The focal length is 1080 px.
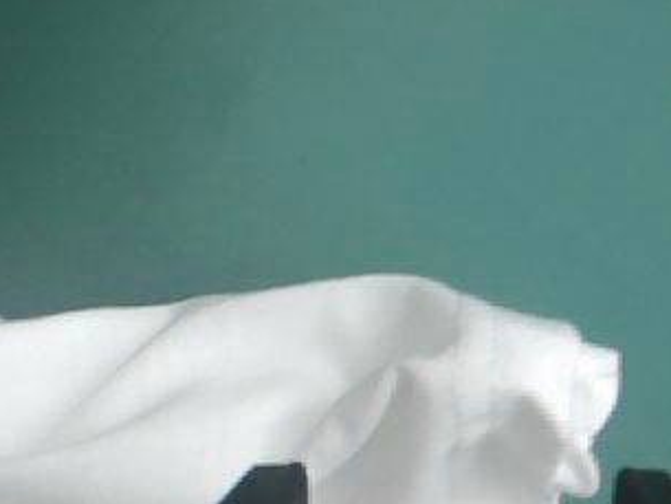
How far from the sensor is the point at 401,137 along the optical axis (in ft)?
0.84

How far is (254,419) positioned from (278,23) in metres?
0.09

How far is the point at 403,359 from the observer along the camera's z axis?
22.5 cm

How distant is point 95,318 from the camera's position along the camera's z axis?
0.23m

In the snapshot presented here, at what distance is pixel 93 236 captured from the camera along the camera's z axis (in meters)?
0.25

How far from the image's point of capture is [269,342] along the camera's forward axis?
22.6 cm

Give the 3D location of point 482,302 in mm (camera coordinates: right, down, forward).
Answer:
(31, 11, 230)

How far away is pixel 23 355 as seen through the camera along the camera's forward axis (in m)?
0.22

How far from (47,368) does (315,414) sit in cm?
5.4

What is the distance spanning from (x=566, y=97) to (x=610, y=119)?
0.040 feet

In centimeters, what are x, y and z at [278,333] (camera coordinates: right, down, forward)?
(-1.2, 1.7, 22.7)

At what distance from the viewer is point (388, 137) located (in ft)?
0.84

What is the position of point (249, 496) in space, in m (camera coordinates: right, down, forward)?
(-0.008, 0.024, 0.110)

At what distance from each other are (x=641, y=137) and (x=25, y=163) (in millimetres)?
143

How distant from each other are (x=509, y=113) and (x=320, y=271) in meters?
0.06

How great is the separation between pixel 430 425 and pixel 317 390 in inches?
0.96

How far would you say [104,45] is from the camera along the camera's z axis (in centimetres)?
25.1

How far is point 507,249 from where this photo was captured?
0.25 m
